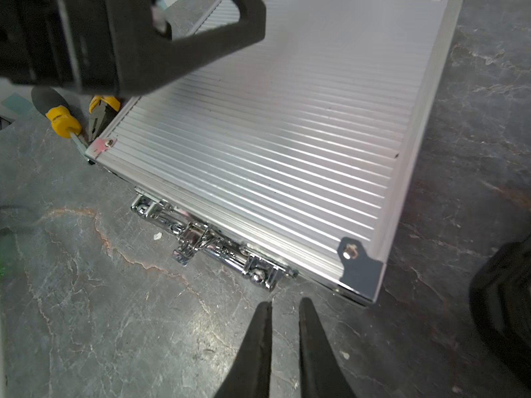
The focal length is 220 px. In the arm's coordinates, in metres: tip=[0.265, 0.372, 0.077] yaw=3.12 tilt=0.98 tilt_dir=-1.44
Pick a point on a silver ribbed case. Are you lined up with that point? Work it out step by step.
Silver ribbed case: at (273, 147)
Going straight down, the gripper lands at: (303, 320)
Gap right in the picture ≈ -0.006 m
Gap up in the picture ≈ 0.083 m
Picture right, in the arm's axes = (cos(yaw), sin(yaw)) = (cos(3.12), sin(3.12)) = (-1.000, 0.022)
Picture up, in the arm's axes = (-sin(yaw), cos(yaw)) = (-0.022, -1.000)
Move = gap right * picture right + gap up * picture up = -0.006 * (-1.000, 0.022) + 0.083 * (-0.022, -1.000) = (0.004, -0.083) m
Target = tip + move = (0.265, 0.372) + (0.004, -0.083) = (0.269, 0.289) m
Distance to move = sqrt(0.004^2 + (-0.083)^2) = 0.083 m
Lined up (within 0.02 m)? 0.083 >= 0.02, so no
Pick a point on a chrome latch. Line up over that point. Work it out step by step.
Chrome latch: at (198, 235)
Going straight down, the gripper lands at: (303, 320)
Gap right in the picture ≈ -0.072 m
Gap up in the picture ≈ 0.051 m
Picture right, in the arm's axes = (cos(yaw), sin(yaw)) = (cos(3.12), sin(3.12)) = (-1.000, 0.022)
Picture up, in the arm's axes = (-sin(yaw), cos(yaw)) = (-0.022, -1.000)
Move = gap right * picture right + gap up * picture up = -0.072 * (-1.000, 0.022) + 0.051 * (-0.022, -1.000) = (0.071, -0.053) m
Target = tip + move = (0.265, 0.372) + (0.071, -0.053) = (0.336, 0.319) m
Distance to move = sqrt(0.071^2 + (-0.053)^2) = 0.089 m
Already lined up (within 0.02 m)? 0.089 >= 0.02, so no
